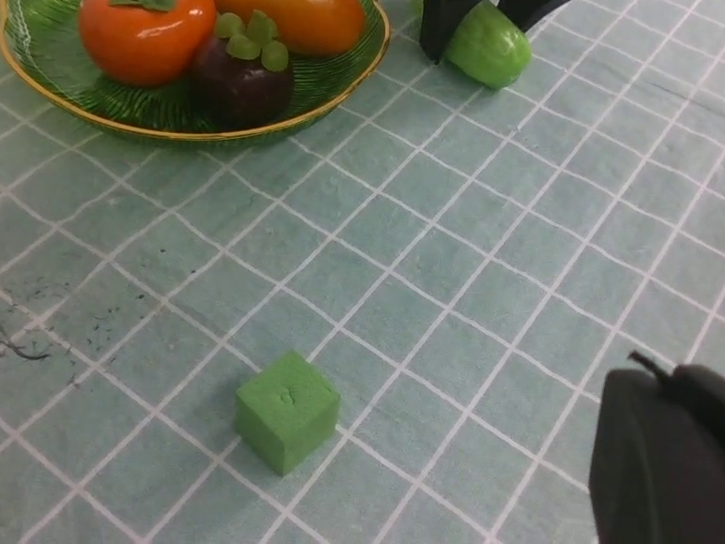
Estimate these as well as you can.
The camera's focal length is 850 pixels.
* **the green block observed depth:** 38 centimeters
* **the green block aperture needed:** 5 centimeters
